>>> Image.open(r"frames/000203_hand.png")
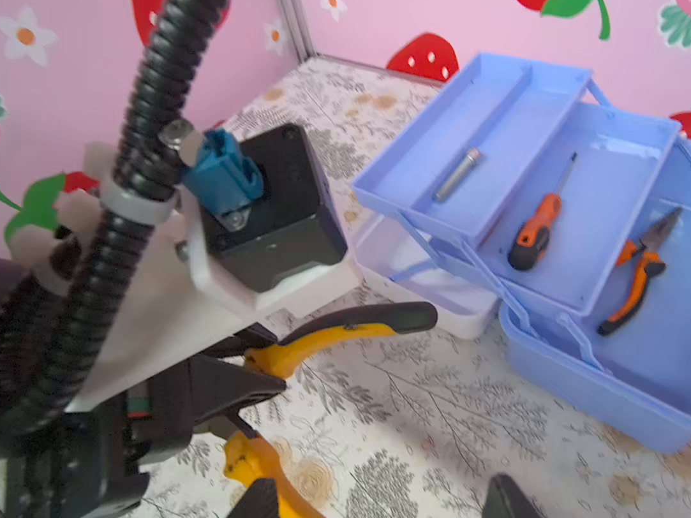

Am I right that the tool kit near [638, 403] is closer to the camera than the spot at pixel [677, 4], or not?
Yes

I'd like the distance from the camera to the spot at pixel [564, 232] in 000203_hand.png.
13.9 inches from the camera.

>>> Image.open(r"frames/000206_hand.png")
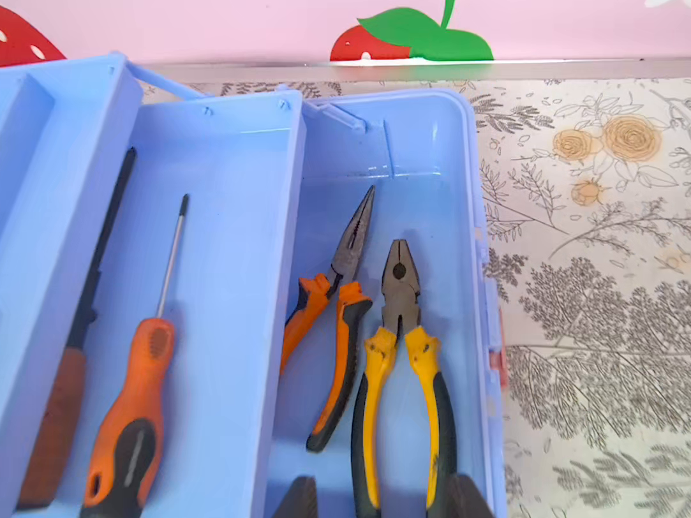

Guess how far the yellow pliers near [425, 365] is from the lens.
The depth is 9.8 inches.

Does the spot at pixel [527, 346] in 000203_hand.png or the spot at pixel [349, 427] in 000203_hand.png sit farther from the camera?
My answer is the spot at pixel [349, 427] in 000203_hand.png.

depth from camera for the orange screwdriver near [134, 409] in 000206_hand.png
It's about 7.6 inches away.

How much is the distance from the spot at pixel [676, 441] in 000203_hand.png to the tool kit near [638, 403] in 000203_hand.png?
It's about 2.0 inches.

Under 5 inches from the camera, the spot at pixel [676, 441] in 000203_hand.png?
No

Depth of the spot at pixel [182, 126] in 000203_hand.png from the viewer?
It's 3.3 inches away.

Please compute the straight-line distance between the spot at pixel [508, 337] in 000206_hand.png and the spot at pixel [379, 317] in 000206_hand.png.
Approximately 3.3 inches.

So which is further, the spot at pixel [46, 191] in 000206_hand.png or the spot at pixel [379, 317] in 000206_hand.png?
The farther one is the spot at pixel [379, 317] in 000206_hand.png.

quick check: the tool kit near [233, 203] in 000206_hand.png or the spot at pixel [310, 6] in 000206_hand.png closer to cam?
The tool kit near [233, 203] in 000206_hand.png is the nearer one.

